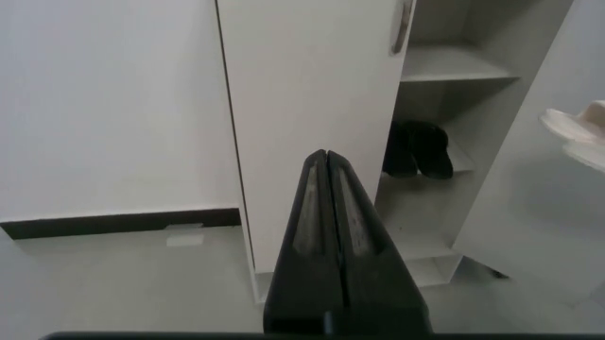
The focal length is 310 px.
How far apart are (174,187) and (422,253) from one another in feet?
1.872

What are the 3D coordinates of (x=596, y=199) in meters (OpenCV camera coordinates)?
(0.419, 0.037, 0.430)

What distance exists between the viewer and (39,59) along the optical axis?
515 mm

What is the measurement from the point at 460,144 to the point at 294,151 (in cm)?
35.4

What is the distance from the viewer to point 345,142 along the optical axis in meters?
0.432

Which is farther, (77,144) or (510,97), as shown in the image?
(77,144)

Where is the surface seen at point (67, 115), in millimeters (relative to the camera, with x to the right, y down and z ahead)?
(-448, -111, 580)

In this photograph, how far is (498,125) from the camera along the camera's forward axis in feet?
1.563

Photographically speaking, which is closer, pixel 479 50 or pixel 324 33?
pixel 324 33

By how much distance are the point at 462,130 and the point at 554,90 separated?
18.8 cm

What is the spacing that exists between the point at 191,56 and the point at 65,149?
0.341 m

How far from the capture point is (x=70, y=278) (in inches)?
26.57

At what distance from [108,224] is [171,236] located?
0.511 ft

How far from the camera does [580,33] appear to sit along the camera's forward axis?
0.360 metres

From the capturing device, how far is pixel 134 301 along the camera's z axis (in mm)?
635

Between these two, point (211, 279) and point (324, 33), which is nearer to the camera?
point (324, 33)

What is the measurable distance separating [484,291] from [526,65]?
0.501m

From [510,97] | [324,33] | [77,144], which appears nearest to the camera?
[324,33]

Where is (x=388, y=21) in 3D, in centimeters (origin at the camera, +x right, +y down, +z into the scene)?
(9.5, -16.7, 33.4)

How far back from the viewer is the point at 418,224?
0.685 meters

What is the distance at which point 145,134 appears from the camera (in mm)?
625

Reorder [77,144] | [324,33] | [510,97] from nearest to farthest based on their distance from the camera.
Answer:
[324,33] → [510,97] → [77,144]

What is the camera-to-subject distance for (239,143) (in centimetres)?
40.5
